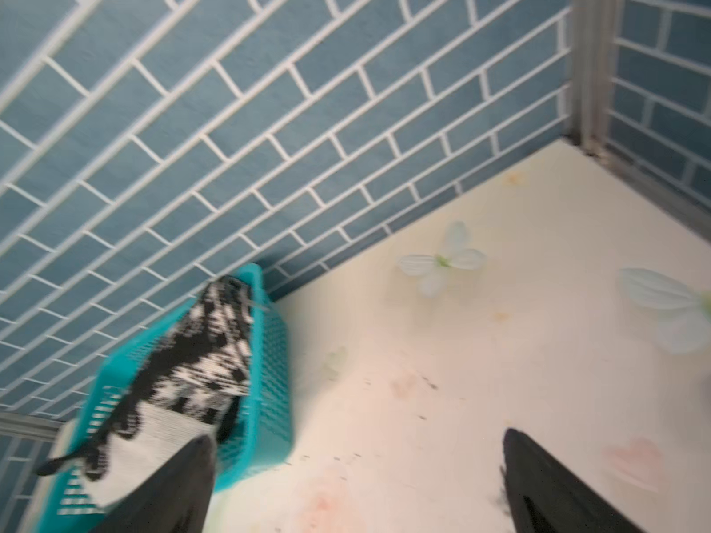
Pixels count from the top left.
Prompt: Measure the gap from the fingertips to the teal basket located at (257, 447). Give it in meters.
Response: The fingertips are 0.263 m from the teal basket located at (257, 447).

